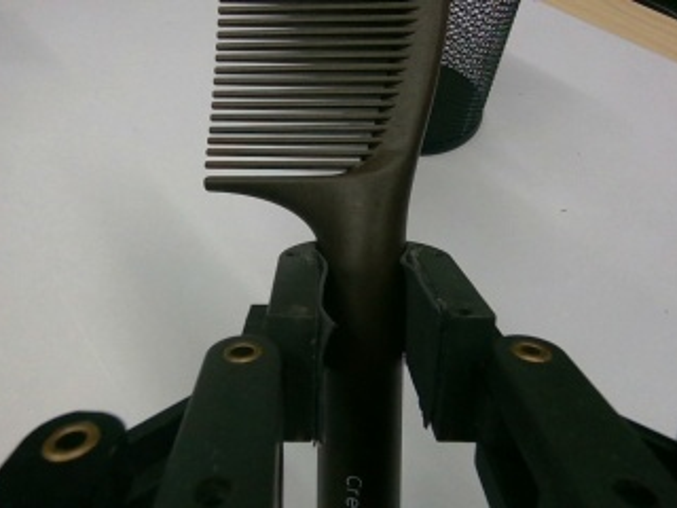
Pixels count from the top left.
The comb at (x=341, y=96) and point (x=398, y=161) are 1.9 cm apart.
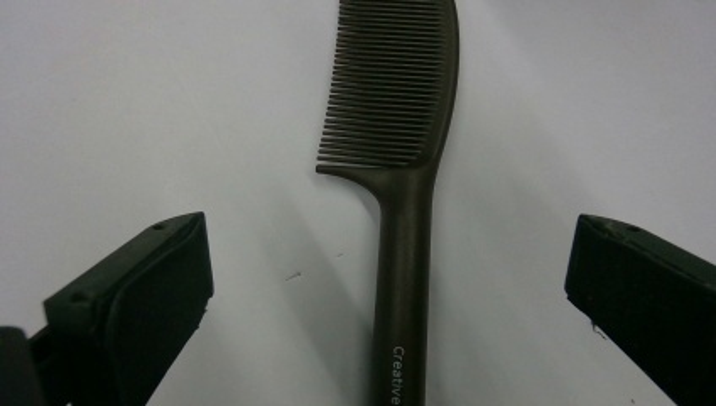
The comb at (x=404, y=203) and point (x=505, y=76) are 7.7 cm apart.
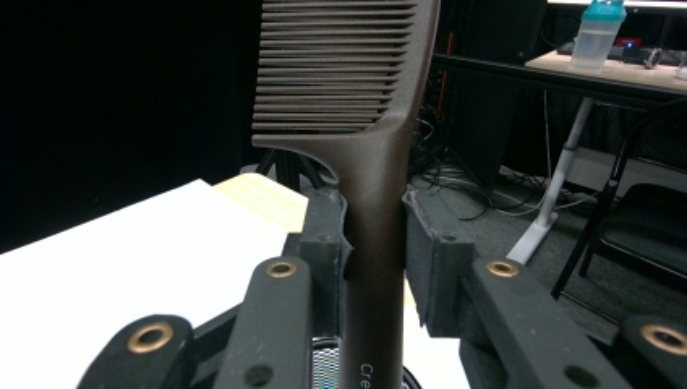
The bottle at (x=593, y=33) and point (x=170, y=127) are 107.9 cm apart.
